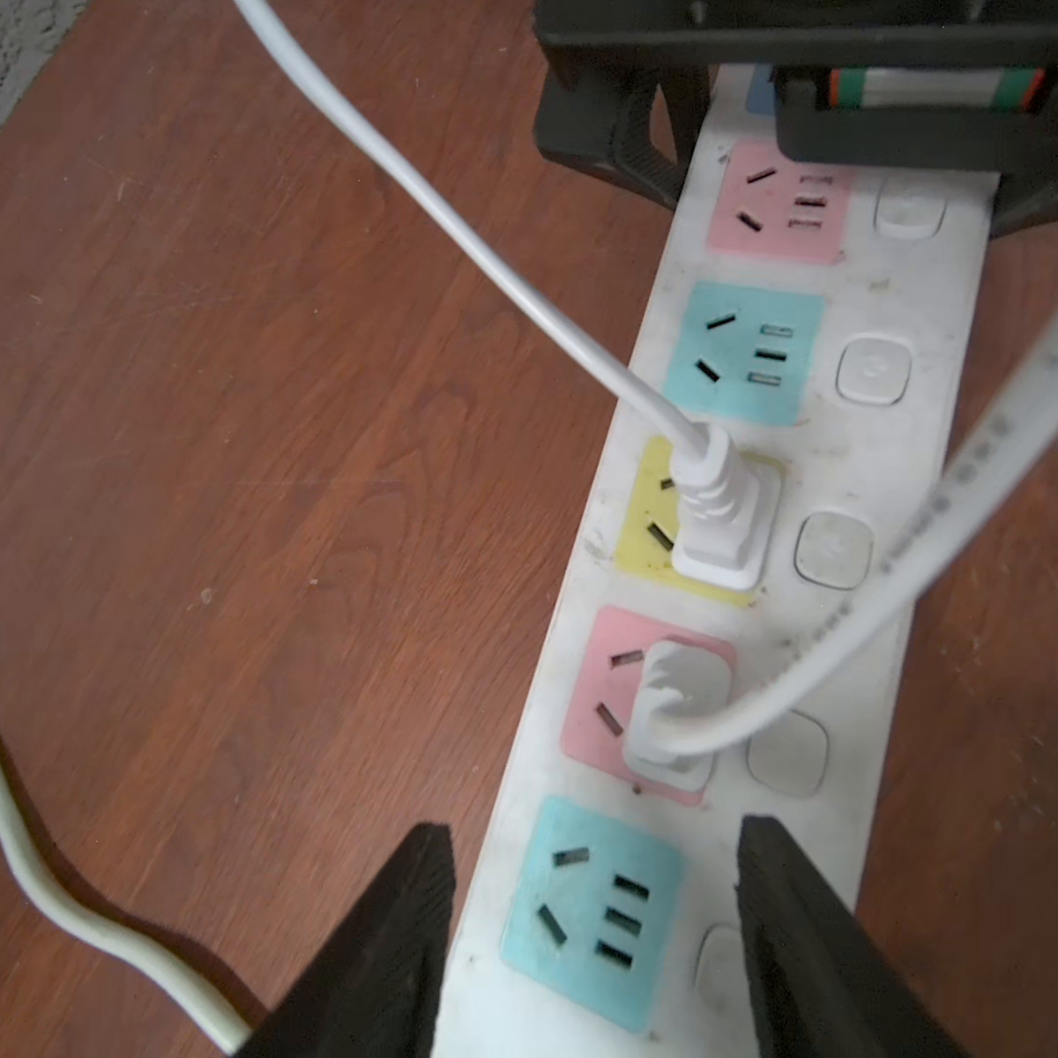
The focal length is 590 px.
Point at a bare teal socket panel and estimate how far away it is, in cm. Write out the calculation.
Location: (595, 918)
Edge pixels: (515, 891), (671, 936)
Span in the image = √((671 - 515)² + (936 - 891)²) = 162 px
Physical span ≈ 3.3 cm
Distance = focal length · physical span / span in the image = 590 · 3.3 / 162 = 12.0 cm
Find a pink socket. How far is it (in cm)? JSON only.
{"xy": [599, 690], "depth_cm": 13.2}
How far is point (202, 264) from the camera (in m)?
0.257
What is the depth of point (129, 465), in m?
0.237
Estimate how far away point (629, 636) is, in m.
0.133
